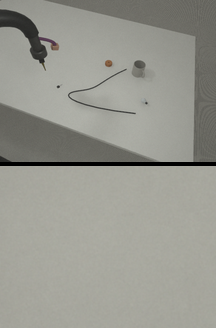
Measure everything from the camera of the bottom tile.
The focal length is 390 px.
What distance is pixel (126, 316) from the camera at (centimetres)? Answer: 38 cm
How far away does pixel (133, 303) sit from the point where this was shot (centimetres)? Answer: 38 cm
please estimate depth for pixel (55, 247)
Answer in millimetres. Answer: 365 mm
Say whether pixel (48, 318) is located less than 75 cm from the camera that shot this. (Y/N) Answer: Y
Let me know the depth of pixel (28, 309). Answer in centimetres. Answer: 39 cm
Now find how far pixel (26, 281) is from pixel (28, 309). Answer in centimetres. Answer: 3 cm
